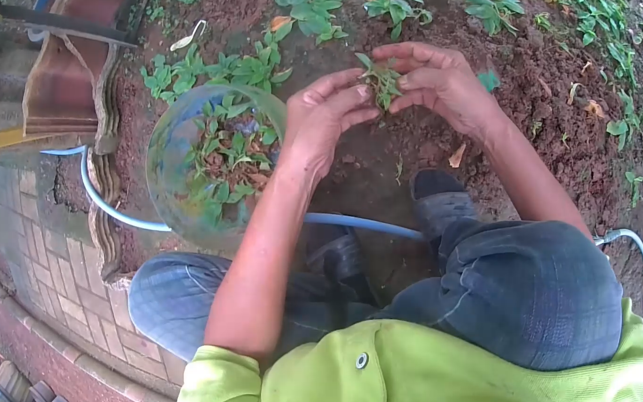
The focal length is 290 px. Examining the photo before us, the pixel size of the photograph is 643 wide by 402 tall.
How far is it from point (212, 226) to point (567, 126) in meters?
0.687

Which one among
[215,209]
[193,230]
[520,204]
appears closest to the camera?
[520,204]

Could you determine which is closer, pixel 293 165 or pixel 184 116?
pixel 293 165

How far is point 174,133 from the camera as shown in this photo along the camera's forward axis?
43.6 cm

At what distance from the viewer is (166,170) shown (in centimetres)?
43.6

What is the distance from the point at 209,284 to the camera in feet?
0.978

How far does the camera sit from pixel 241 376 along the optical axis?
0.694ft

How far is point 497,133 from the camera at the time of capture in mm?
246

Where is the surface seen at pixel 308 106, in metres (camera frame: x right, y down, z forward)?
(-0.014, -0.096, 0.285)

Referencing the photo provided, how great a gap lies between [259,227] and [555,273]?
0.242m

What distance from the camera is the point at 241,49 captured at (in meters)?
0.458

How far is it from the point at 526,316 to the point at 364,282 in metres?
0.433

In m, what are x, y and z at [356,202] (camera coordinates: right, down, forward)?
(0.062, 0.003, 0.508)

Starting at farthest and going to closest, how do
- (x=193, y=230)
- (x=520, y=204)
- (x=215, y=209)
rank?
(x=215, y=209) → (x=193, y=230) → (x=520, y=204)

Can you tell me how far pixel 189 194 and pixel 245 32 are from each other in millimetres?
310

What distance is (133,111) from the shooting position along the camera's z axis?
0.497 m

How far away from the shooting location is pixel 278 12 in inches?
16.97

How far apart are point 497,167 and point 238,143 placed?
0.378 m

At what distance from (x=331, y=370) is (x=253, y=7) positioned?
571mm

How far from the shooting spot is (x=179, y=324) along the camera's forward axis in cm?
27.5

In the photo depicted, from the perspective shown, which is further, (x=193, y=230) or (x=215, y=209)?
(x=215, y=209)

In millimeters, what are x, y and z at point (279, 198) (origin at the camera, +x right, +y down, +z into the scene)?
(-40, -2, 272)
